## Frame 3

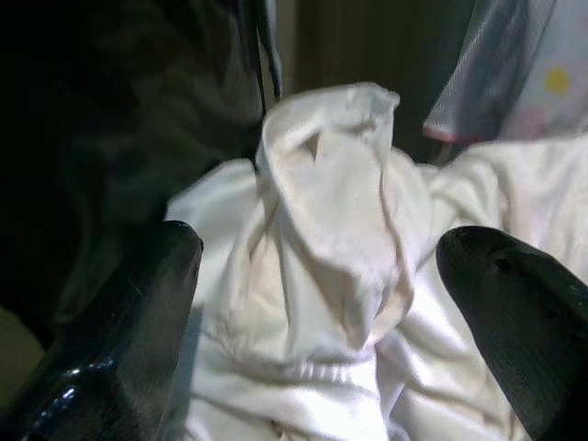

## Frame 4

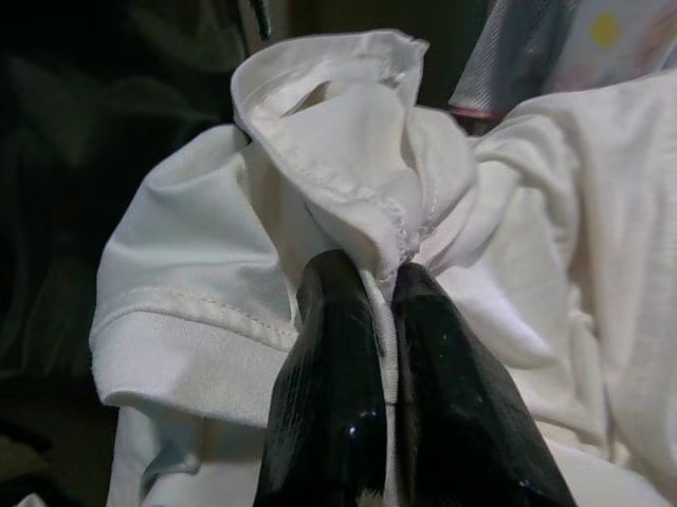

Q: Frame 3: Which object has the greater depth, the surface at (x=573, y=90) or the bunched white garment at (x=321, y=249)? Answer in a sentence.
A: The surface at (x=573, y=90), it's more distant.
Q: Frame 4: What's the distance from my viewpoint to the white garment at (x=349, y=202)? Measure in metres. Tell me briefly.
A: 0.102 m or so.
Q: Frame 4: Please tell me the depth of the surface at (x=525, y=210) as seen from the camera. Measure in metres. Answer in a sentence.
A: It's roughly 0.143 m from the lens.
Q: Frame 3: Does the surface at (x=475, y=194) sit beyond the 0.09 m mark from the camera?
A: yes
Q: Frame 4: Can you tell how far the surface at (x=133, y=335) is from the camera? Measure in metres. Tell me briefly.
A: Somewhere near 0.089 m.
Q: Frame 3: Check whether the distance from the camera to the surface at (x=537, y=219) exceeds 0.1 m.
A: yes
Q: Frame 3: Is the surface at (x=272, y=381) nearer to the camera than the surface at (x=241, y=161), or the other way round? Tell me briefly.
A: The surface at (x=272, y=381).
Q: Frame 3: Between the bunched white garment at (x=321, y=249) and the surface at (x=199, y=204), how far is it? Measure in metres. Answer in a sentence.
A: That's roughly 0.059 m.
